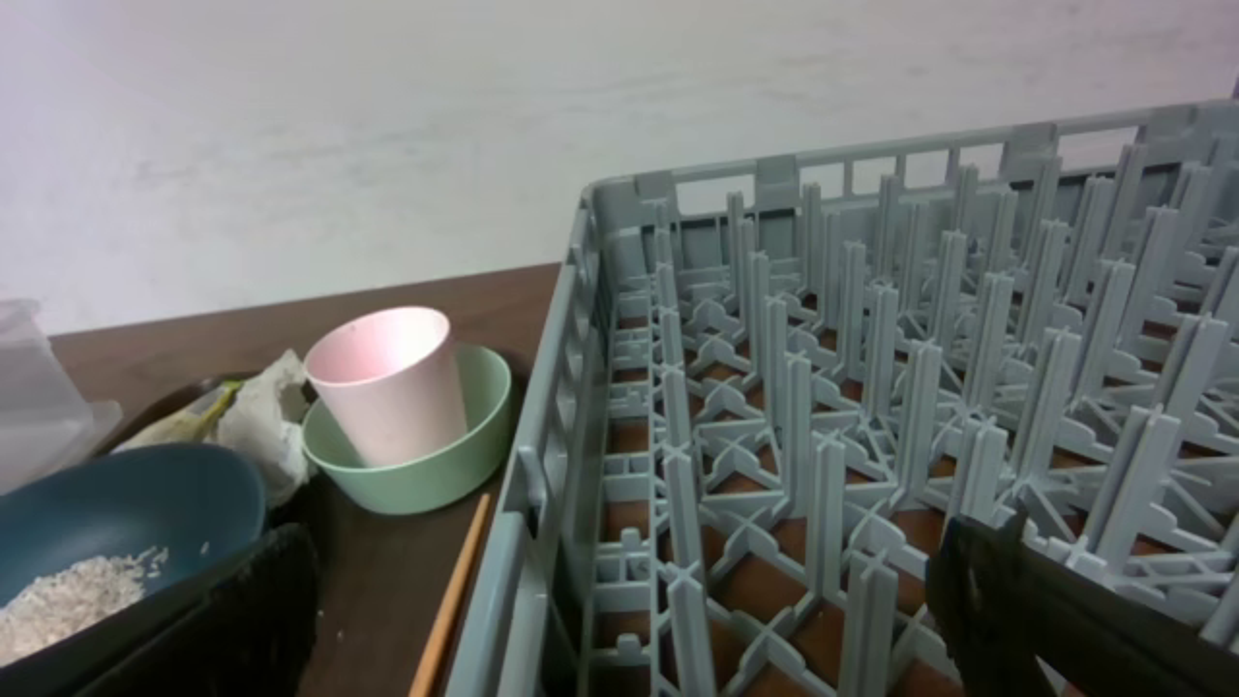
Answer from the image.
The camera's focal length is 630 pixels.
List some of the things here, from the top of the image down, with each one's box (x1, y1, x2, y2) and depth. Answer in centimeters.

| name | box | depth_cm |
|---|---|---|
| gray plastic dish rack | [449, 101, 1239, 697] | 39.5 |
| pink cup | [306, 308, 467, 467] | 29.8 |
| light green bowl | [304, 345, 511, 515] | 32.1 |
| crumpled white paper | [211, 350, 314, 507] | 36.0 |
| dark blue bowl | [0, 443, 265, 606] | 33.8 |
| wooden stick | [408, 494, 490, 697] | 26.0 |
| white rice | [0, 548, 168, 666] | 31.0 |

